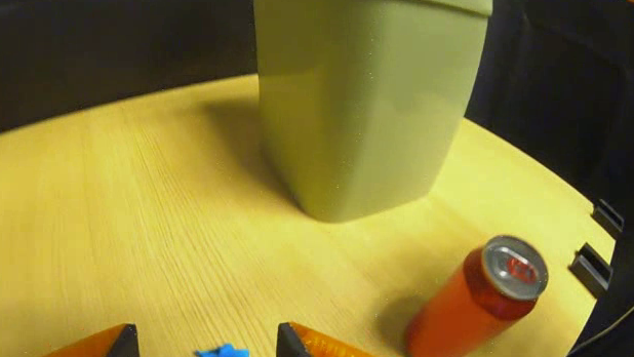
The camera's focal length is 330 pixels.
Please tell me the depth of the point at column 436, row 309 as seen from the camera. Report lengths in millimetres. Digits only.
201

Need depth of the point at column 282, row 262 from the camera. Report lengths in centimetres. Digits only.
27.4

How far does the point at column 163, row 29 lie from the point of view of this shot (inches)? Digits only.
16.6

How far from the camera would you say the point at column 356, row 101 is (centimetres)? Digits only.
24.0

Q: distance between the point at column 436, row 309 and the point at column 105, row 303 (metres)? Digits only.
0.246

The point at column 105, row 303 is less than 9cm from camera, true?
No.

